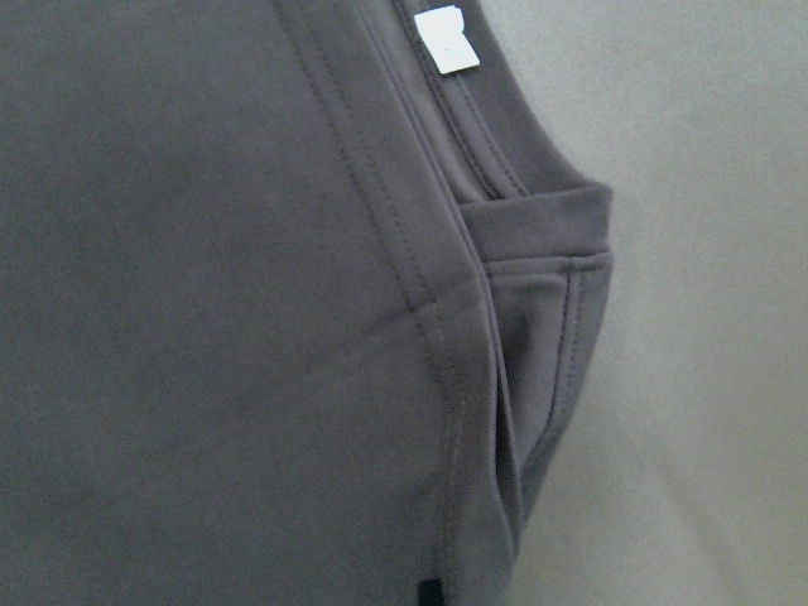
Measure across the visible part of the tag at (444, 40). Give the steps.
Physical size: about 1.1 cm
Endpoints: (427, 47), (463, 34)
Size in pixels = sqrt((463 - 427)^2 + (47 - 34)^2) = 38 px
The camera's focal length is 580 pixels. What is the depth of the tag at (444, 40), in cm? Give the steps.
Depth = focal length * physical size / size in pixels = 580 * 1.1 / 38 = 16.8 cm
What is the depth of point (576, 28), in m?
0.168
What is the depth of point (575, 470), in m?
0.156
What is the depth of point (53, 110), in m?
0.161
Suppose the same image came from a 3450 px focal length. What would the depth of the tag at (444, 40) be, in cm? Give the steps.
Depth = focal length * physical size / size in pixels = 3450 * 1.1 / 38 = 99.9 cm
